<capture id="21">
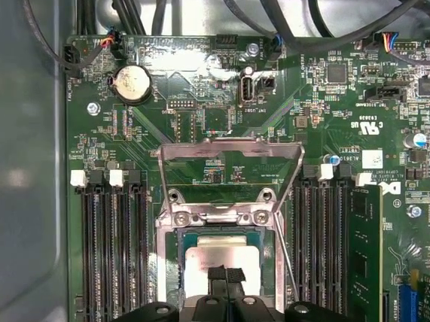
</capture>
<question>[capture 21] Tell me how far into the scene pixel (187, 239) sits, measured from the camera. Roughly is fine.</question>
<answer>17 cm</answer>
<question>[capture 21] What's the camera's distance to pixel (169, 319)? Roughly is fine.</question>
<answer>10 cm</answer>
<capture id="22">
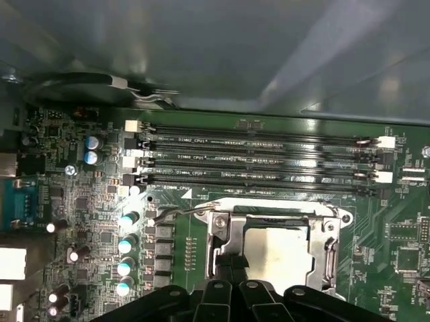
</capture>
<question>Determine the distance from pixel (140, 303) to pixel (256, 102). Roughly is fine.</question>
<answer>12 cm</answer>
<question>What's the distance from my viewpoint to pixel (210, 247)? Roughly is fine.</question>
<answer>17 cm</answer>
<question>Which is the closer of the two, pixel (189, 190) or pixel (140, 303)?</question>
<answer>pixel (140, 303)</answer>
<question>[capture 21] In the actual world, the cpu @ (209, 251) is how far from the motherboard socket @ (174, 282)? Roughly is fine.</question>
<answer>3 cm</answer>
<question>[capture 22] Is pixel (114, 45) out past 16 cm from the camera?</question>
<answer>nope</answer>
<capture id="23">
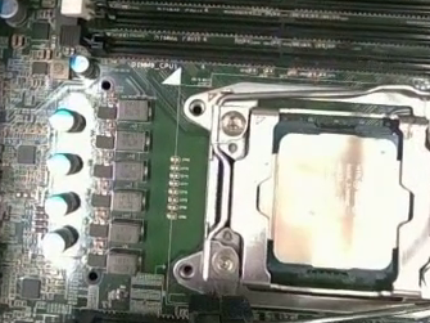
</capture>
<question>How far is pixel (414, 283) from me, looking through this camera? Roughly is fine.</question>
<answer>17 cm</answer>
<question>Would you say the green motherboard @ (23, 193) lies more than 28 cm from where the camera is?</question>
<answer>nope</answer>
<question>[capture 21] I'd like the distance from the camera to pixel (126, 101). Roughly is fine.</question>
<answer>17 cm</answer>
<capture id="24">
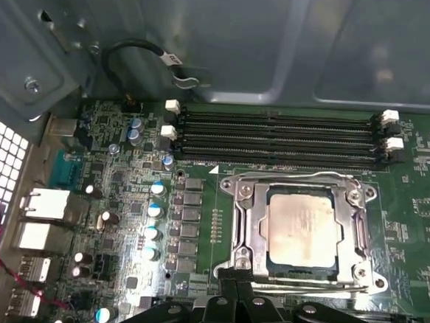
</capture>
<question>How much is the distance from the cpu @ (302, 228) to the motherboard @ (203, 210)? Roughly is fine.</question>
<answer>6 cm</answer>
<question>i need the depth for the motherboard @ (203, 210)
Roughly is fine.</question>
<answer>19 cm</answer>
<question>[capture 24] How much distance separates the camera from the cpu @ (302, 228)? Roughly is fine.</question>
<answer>18 cm</answer>
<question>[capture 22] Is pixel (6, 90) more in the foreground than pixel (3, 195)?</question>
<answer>yep</answer>
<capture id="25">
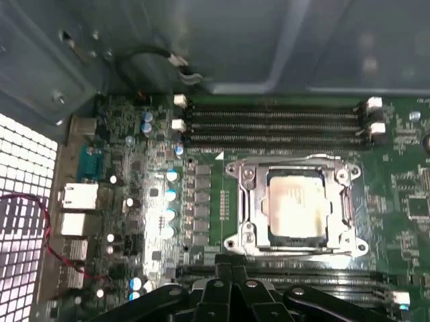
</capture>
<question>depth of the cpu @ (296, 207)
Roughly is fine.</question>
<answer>19 cm</answer>
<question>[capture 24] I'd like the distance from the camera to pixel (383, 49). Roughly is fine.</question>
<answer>16 cm</answer>
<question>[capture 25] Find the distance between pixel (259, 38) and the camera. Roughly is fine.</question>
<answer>16 cm</answer>
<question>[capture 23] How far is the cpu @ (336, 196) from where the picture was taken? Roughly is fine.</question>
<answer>17 cm</answer>
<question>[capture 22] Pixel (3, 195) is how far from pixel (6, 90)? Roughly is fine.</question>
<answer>7 cm</answer>
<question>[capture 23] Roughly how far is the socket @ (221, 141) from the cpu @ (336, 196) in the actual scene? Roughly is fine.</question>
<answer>4 cm</answer>
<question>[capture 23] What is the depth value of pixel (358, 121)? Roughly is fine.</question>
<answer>17 cm</answer>
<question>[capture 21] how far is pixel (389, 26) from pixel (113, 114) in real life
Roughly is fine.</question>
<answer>19 cm</answer>
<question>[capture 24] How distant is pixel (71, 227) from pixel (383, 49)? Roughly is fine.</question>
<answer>22 cm</answer>
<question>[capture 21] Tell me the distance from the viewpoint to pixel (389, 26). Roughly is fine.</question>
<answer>20 cm</answer>
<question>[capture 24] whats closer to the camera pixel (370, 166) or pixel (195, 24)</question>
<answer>pixel (195, 24)</answer>
